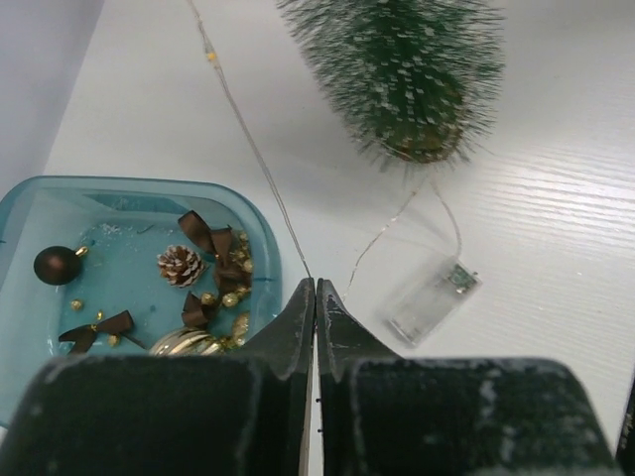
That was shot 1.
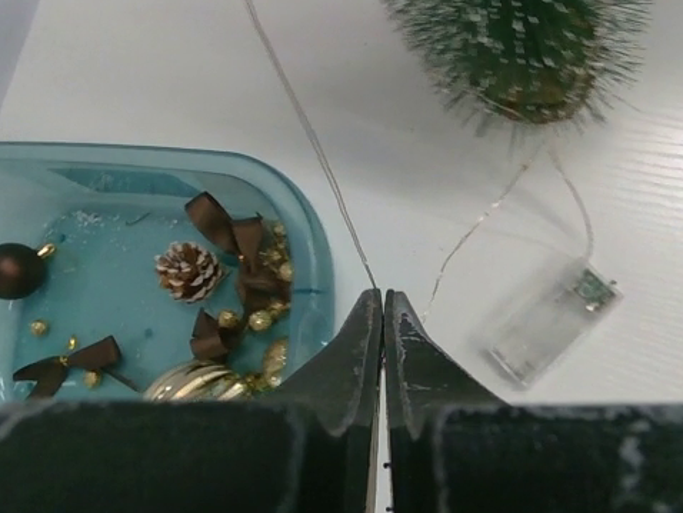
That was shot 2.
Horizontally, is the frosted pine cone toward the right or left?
left
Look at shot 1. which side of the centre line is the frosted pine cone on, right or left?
left
